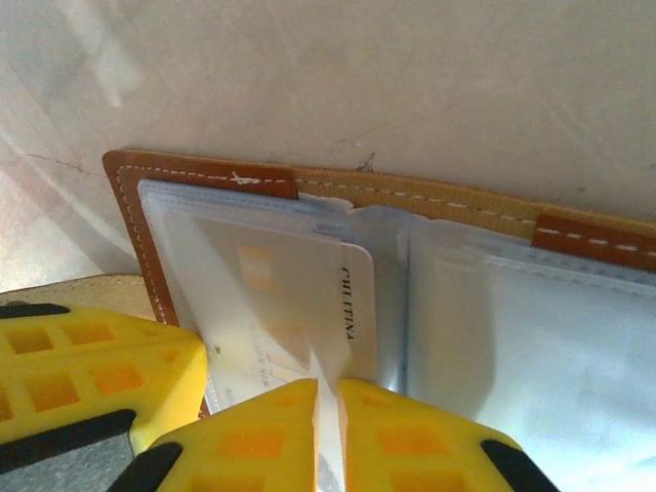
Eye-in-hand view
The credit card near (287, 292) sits 0.08 m from the camera.
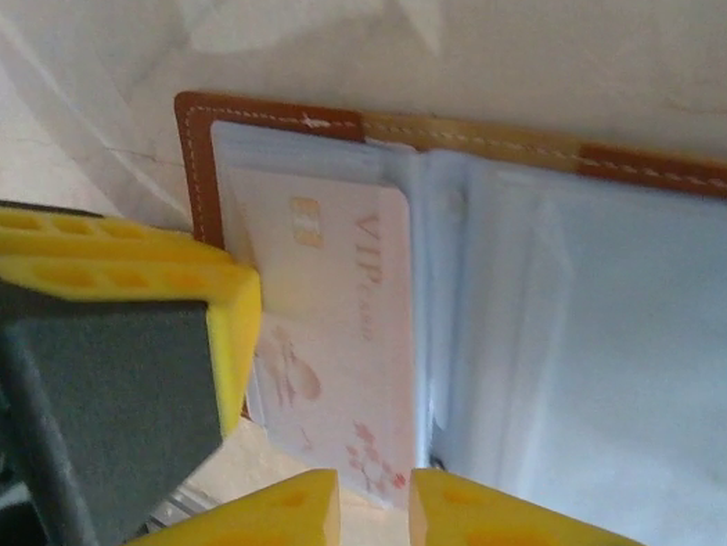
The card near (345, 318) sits 0.13 m from the camera.
